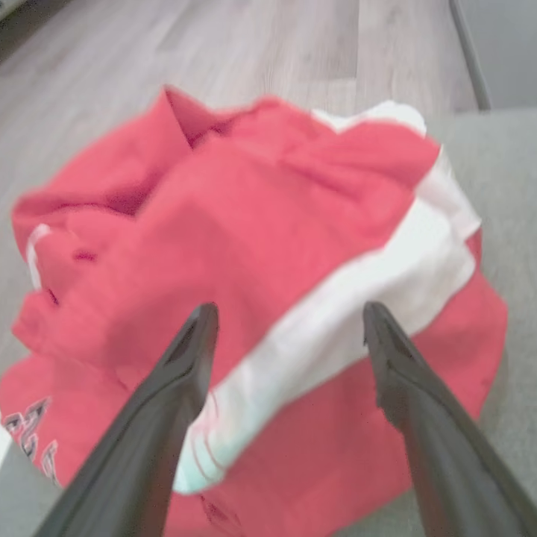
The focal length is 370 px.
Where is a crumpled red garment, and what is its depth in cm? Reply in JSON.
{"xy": [258, 224], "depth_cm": 11.7}
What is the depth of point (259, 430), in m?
0.112
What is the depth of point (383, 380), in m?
0.086
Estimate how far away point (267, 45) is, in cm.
117.8
